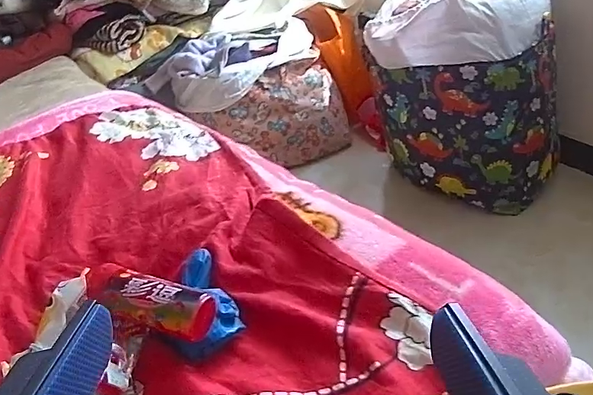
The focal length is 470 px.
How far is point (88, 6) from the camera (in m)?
1.559
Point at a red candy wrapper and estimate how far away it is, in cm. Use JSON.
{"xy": [166, 306], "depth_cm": 28.2}
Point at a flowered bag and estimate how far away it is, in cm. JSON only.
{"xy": [294, 114], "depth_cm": 145.4}
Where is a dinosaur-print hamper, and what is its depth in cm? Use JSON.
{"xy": [467, 131], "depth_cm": 107.6}
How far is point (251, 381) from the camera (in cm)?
27.6
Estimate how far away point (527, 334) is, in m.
0.305
